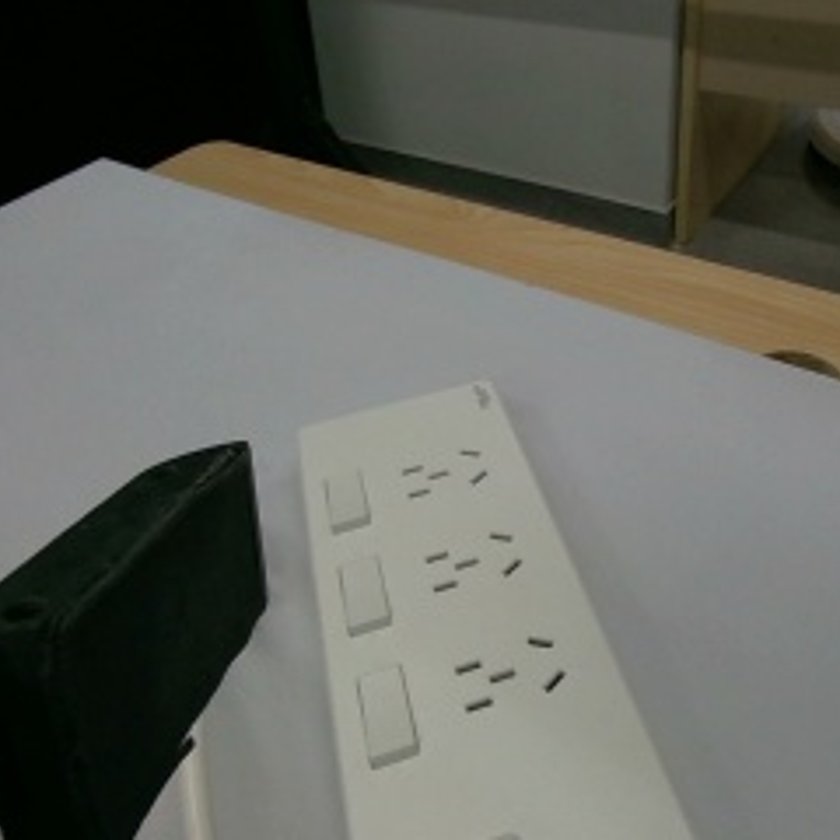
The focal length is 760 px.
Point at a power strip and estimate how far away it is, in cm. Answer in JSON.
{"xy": [495, 747], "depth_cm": 21.2}
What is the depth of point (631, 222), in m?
1.652
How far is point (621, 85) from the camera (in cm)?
148.4
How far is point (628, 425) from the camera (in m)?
0.338
